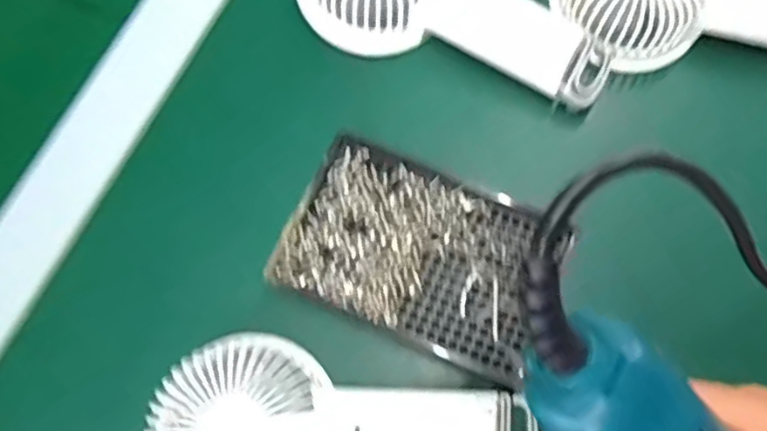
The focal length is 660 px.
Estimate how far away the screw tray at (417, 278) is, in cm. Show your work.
Endpoints: (278, 237), (524, 347)
True span ≈ 14.0 cm
Span in the image = √((524 − 278)² + (347 − 237)²) = 269 px
Distance from the camera = focal length × true span / span in the image = 660 × 14.0 / 269 = 34.3 cm
